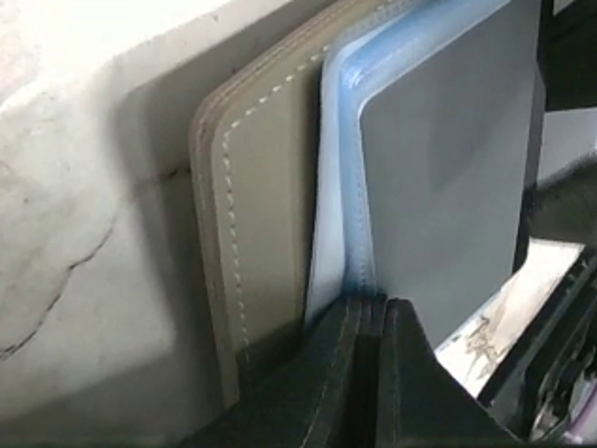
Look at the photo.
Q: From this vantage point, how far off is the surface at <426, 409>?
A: 86 millimeters
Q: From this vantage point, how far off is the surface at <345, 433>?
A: 81 millimeters
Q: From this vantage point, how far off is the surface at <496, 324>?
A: 261 millimeters
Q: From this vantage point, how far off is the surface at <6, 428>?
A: 95 millimeters
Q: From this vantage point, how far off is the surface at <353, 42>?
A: 113 millimeters
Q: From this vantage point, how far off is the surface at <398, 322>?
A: 124 millimeters
